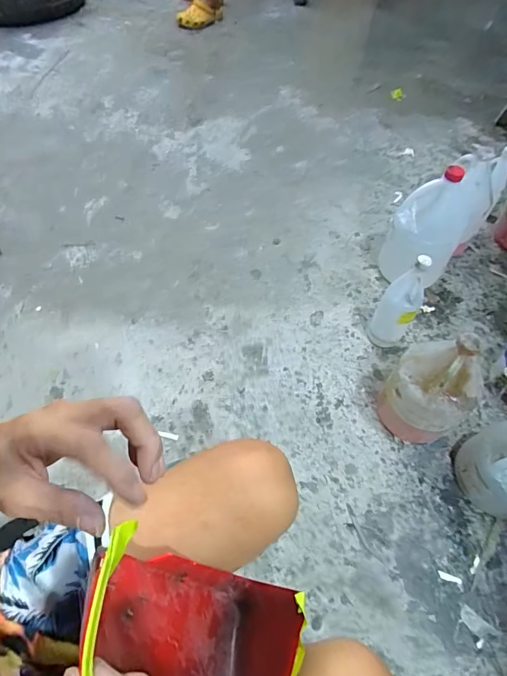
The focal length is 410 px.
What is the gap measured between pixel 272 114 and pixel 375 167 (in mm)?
489

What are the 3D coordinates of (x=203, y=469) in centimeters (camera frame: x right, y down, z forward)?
(-5.0, 13.3, 41.1)

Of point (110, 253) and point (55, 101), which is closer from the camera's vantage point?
point (110, 253)

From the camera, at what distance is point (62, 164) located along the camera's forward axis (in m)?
1.332

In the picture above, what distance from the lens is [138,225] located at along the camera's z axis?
3.978 feet

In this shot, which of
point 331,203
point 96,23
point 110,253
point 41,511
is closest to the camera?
point 41,511

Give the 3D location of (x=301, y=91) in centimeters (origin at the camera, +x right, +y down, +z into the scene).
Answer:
(20.0, -101.8, 167.5)

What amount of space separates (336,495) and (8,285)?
942mm

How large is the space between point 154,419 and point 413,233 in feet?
2.477

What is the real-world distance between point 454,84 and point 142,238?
1528 mm

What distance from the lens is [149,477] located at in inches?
9.70

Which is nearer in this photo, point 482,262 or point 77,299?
point 77,299

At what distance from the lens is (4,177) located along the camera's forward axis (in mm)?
1294

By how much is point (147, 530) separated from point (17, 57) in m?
1.988

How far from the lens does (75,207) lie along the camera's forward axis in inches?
48.08

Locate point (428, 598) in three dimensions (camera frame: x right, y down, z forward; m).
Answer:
(0.306, 0.457, 0.710)

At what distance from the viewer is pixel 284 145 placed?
1452mm

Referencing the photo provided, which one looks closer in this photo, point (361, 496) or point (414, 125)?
point (361, 496)

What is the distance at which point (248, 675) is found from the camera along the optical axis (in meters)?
0.346

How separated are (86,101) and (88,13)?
84.5cm

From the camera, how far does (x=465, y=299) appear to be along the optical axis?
1.096m

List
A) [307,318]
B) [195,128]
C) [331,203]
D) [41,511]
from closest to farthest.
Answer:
1. [41,511]
2. [307,318]
3. [331,203]
4. [195,128]

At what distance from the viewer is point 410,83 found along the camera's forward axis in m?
1.738
